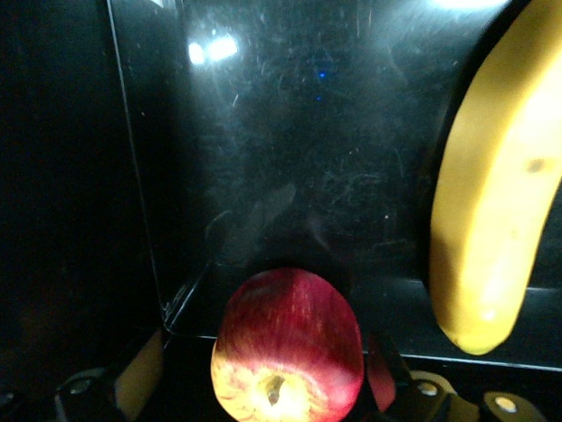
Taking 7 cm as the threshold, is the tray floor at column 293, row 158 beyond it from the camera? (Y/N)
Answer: Y
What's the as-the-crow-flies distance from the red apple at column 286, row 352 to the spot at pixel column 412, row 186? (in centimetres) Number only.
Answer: 9.6
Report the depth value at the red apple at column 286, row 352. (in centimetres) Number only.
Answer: 13.5
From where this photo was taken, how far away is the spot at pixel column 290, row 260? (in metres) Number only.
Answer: 0.194
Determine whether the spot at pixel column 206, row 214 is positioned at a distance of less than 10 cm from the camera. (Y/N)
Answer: N
